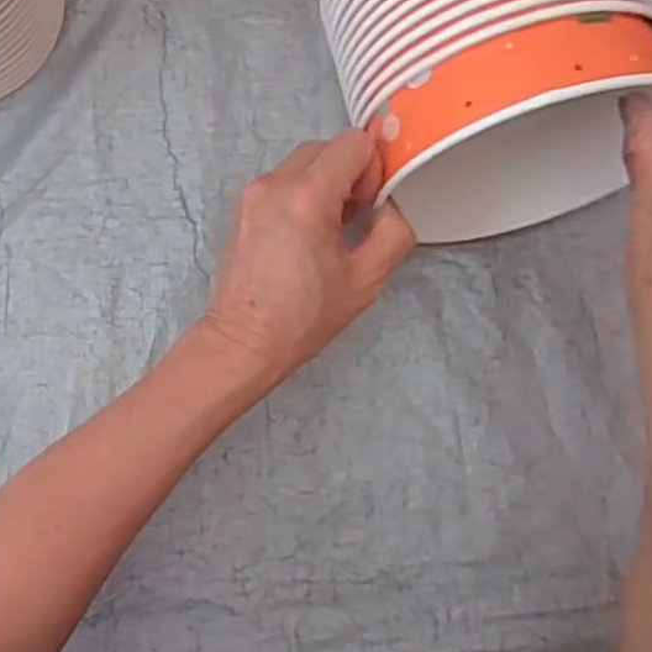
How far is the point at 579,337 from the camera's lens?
52.3cm

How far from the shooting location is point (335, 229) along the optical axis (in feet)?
1.22

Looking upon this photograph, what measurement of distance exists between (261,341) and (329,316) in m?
0.04

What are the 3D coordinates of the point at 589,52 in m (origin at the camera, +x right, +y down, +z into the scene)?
(0.115, -0.126, 0.367)

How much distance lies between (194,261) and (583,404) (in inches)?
10.15

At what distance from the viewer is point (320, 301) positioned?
37.3 centimetres

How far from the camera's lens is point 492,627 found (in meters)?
0.48

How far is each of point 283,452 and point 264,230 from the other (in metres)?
0.17

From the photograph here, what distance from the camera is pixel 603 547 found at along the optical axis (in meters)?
0.51

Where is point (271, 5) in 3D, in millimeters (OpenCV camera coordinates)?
(-41, -226, 519)

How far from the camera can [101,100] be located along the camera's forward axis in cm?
48.2

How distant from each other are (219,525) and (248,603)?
47mm

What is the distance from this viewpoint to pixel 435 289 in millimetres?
508

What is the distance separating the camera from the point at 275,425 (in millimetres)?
476

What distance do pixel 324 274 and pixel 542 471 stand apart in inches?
8.48

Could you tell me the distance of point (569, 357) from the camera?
1.712ft

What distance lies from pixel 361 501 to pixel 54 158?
0.29 meters

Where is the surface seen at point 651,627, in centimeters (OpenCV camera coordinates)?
(14.2, 13.7, 40.0)
